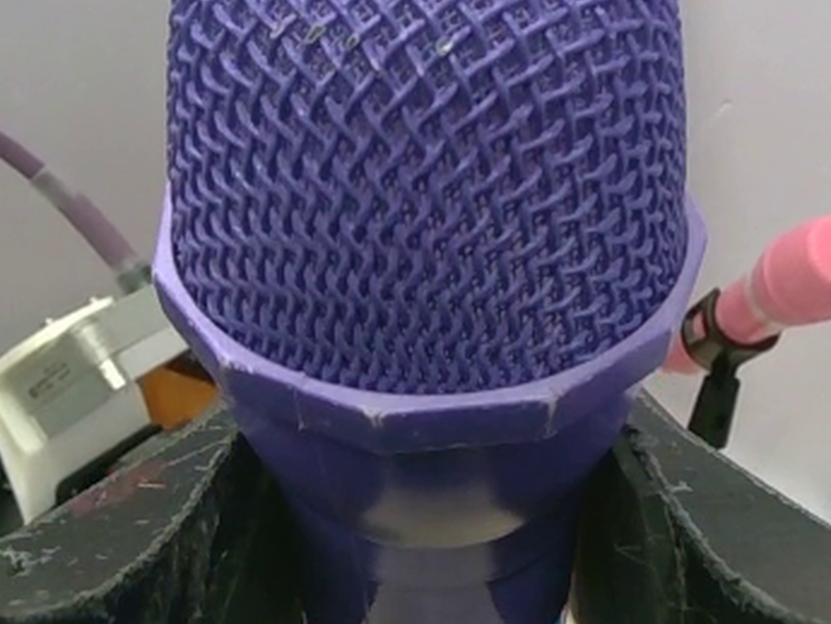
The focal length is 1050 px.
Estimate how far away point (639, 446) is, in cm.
10.4
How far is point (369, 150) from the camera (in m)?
0.08
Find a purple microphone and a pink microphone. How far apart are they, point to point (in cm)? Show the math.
Purple microphone: pixel (425, 263), depth ≈ 7.9 cm
Pink microphone: pixel (815, 271), depth ≈ 45.8 cm
Offset across the image ≈ 15.5 cm
Depth offset = 45.8 − 7.9 = 37.9 cm
Distance = √(offset across the image² + depth offset²) = √(15.5² + 37.9²) = 40.9 cm
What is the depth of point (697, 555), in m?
0.08
